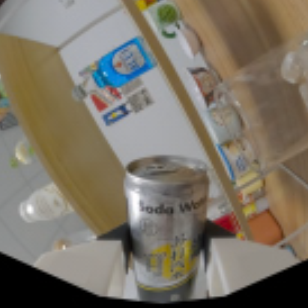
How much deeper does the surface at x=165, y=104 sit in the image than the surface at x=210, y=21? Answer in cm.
161.9

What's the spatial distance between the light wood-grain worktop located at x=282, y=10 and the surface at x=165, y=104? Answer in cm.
186.6

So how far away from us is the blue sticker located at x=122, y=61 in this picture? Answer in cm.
17.5

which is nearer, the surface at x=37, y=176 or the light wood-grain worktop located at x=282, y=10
light wood-grain worktop located at x=282, y=10

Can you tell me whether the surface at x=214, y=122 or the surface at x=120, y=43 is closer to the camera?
surface at x=214, y=122

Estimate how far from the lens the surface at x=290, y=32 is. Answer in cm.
14.8

